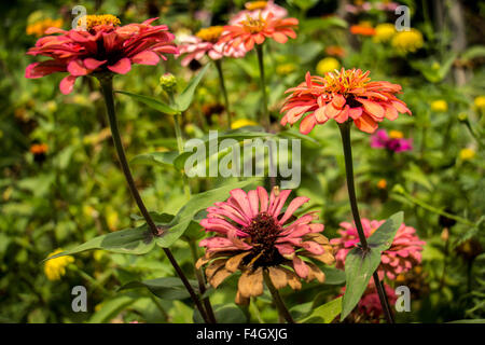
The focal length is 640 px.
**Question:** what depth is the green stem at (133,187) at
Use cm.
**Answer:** Approximately 35.5 cm.

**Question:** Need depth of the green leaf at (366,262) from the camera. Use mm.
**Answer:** Close to 353 mm.

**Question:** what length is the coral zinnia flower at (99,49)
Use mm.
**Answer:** 78 mm, roughly.

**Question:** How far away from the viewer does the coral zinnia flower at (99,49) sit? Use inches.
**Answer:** Roughly 13.1 in from the viewpoint.

